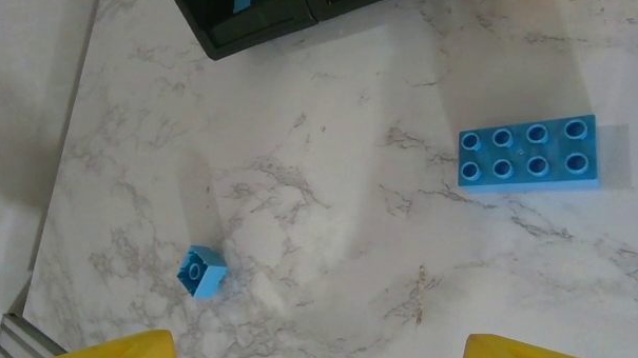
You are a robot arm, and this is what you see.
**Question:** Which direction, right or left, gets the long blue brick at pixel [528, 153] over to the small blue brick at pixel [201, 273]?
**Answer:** left

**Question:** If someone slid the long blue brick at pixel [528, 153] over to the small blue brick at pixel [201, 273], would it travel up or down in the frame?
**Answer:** down

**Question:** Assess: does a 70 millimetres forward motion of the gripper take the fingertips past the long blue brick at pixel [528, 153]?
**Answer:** no

